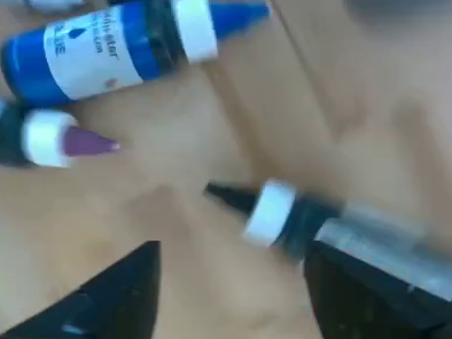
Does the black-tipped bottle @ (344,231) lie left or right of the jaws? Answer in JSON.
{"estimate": "right"}

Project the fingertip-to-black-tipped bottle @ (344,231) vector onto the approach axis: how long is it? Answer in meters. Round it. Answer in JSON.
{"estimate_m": 0.07}

